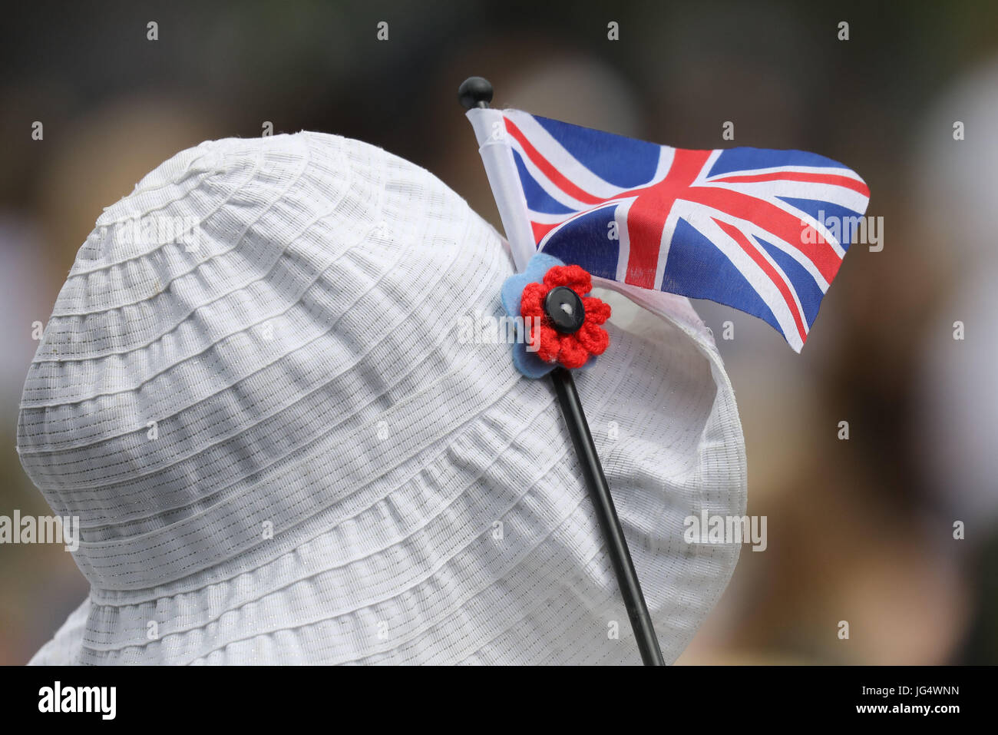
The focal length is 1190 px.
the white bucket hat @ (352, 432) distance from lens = 43.0 cm
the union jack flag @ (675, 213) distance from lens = 46.7 cm
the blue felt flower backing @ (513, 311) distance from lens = 44.7 cm
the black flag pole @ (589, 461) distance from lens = 44.5 cm
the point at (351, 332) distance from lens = 42.6 cm
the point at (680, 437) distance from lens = 47.0 cm
